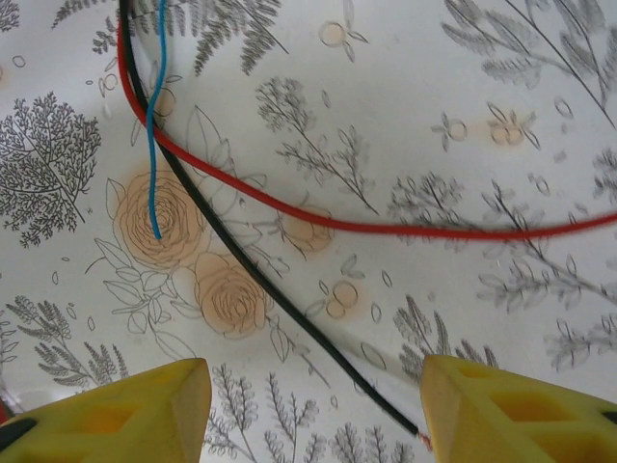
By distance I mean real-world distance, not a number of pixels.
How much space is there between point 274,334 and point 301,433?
37 millimetres

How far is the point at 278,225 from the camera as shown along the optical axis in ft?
0.435

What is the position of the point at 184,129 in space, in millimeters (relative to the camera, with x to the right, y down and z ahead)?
(-47, -38, 139)

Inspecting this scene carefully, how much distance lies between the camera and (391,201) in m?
0.124

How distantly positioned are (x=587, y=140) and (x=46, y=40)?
0.200m

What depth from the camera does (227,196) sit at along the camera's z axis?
0.448 feet

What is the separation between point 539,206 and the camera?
0.375 feet

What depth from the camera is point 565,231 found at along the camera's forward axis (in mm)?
113

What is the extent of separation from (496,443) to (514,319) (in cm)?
6.9

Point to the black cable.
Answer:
(260, 281)

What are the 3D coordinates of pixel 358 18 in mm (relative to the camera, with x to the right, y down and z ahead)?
(15, -70, 123)

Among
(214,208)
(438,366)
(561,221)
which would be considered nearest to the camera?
(438,366)

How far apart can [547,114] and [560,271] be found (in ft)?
0.157

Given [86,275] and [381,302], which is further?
[86,275]

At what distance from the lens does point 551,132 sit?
11.2cm

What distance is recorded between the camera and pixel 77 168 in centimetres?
15.0

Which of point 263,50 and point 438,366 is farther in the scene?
point 263,50

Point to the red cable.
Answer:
(386,228)

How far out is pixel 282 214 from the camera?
0.434ft
